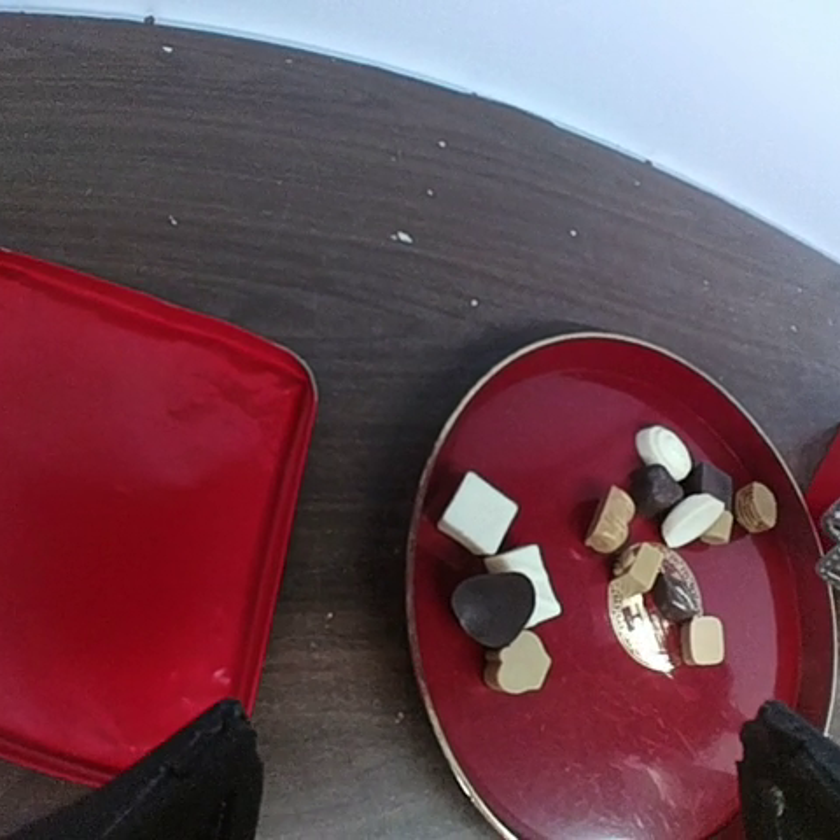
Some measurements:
What's the left/right, up/down, in/out move that gets the jaws onto the plate seen at column 625, row 748? Tell me briefly. 6.1 cm to the right, 15.5 cm down and 10.7 cm forward.
For a straight-on approach to the red lid seen at column 116, row 436, what lateral and vertical repositioning does the gripper need first? Tell me briefly. That's 15.0 cm to the left and 0.6 cm up.
From fingertips to the chocolate seen at column 492, row 604, what's the distance? Tell me briefly. The chocolate seen at column 492, row 604 is 13.6 cm away.
